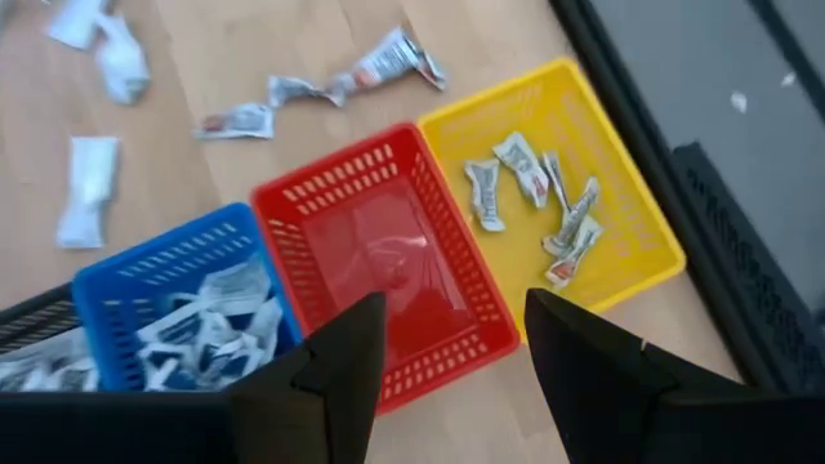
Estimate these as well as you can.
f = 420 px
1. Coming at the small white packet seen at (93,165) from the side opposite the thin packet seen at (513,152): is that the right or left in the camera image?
left
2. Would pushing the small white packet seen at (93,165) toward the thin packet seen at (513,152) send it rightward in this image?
yes
